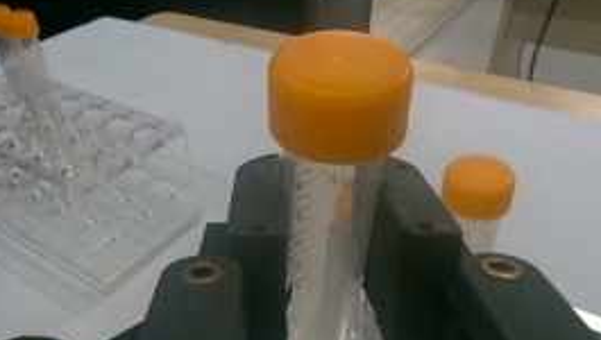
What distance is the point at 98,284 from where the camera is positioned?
279mm

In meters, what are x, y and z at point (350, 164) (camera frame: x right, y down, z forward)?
(0.007, -0.001, 0.072)

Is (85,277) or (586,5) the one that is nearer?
(85,277)

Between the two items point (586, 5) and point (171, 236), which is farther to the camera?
point (586, 5)

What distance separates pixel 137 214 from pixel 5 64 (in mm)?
136

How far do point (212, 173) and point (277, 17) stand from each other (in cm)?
133.8

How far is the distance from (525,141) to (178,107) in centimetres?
30.2

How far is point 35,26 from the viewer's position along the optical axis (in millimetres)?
297

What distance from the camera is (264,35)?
0.666 m

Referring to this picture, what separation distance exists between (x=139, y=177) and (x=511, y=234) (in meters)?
0.243

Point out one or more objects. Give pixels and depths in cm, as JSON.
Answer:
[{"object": "orange-capped tube", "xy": [332, 236], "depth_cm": 8.2}]

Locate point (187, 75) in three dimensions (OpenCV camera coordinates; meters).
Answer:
(-0.117, -0.097, 0.514)

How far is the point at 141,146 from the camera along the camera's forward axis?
0.887ft

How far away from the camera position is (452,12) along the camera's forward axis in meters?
2.896

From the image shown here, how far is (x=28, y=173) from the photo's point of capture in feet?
0.835

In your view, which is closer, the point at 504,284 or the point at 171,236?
the point at 504,284

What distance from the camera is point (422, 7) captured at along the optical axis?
297.3 centimetres

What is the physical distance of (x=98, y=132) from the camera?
285mm
